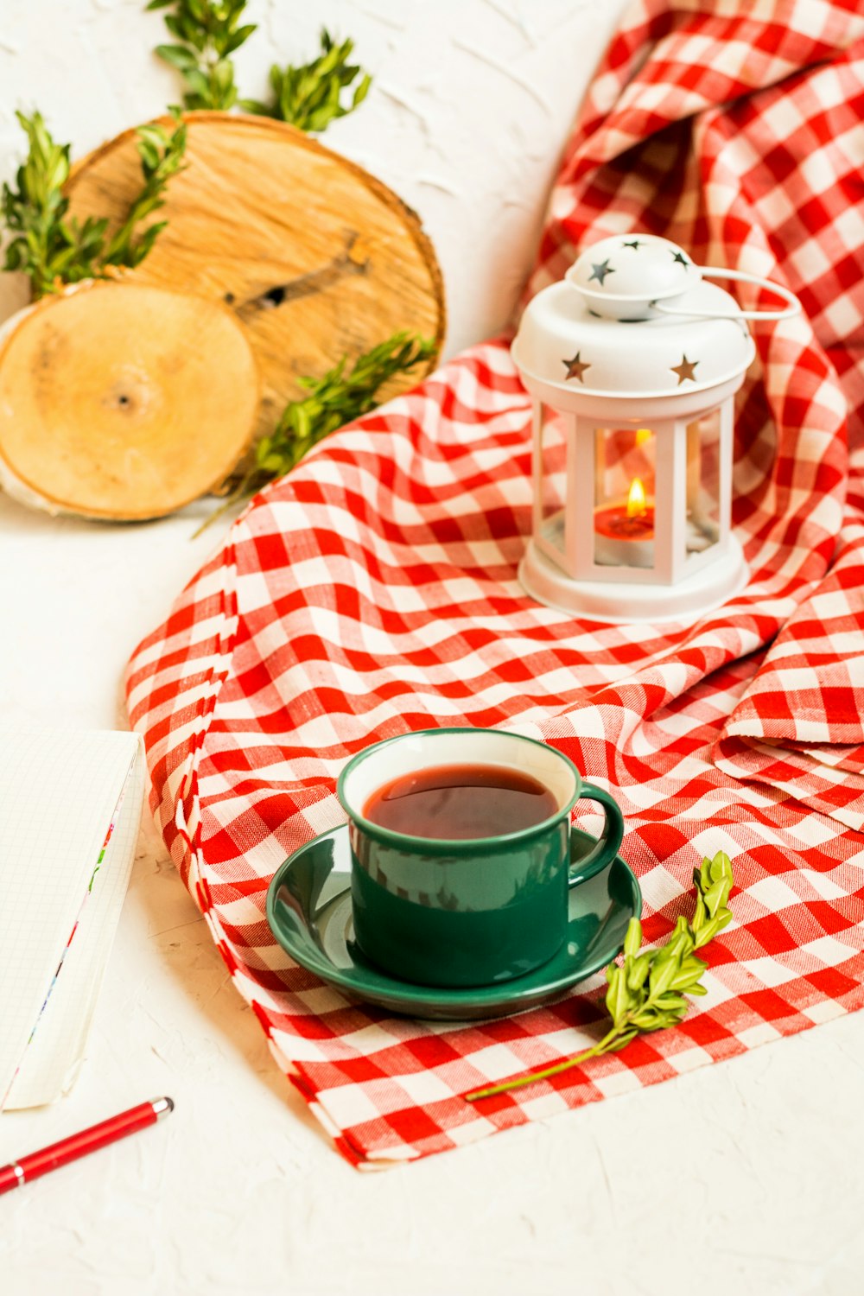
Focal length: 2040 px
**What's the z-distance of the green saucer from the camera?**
0.654 m

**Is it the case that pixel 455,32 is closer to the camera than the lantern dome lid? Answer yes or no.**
no

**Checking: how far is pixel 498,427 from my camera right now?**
1.036 m

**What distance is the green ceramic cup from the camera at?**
0.628 m

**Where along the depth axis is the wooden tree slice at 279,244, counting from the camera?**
1.033 m

